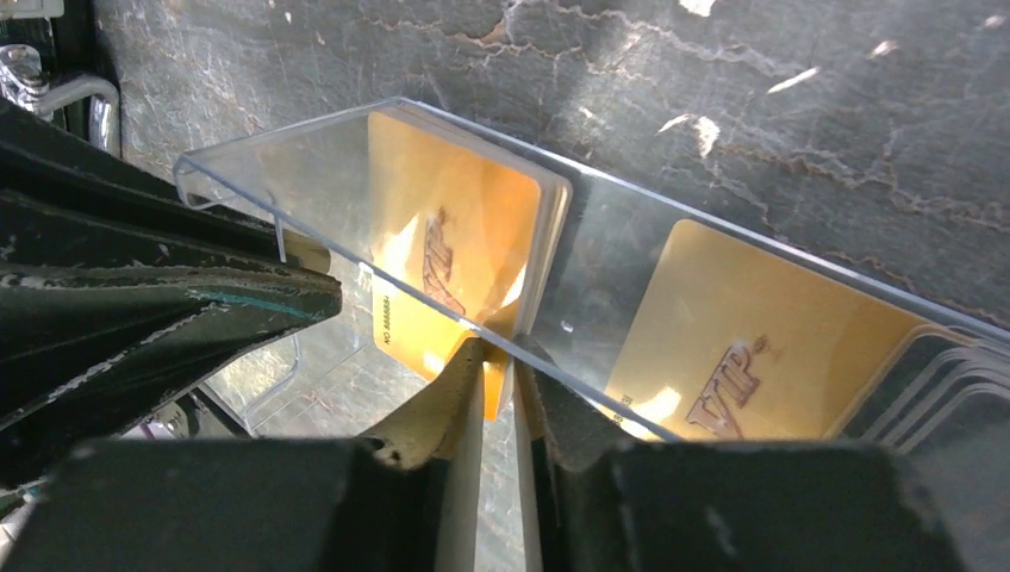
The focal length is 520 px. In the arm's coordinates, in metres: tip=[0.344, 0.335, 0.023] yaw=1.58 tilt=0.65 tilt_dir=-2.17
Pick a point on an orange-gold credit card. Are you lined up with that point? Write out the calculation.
Orange-gold credit card: pixel (755, 356)
Spot straight below the gripper: (520, 325)
Error right in the image ≈ 0.064 m
Error up in the image ≈ 0.015 m (measured parallel to the ground, though from here the point appears below the landing spot)
Image right, in the arm's axes = (cos(yaw), sin(yaw)) = (cos(1.58), sin(1.58)) = (-0.009, 1.000)
Image up, in the arm's axes = (-sin(yaw), cos(yaw)) = (-1.000, -0.009)
Move = error right × image right + error up × image up = 0.064 × (-0.009, 1.000) + 0.015 × (-1.000, -0.009) = (-0.016, 0.064) m
New position = tip + move = (0.344, 0.335) + (-0.016, 0.064) = (0.328, 0.399) m
Distance to move = √((-0.016)² + 0.064²) = 0.066 m
Lined up (within 0.02 m)? 0.066 ≥ 0.02, so no
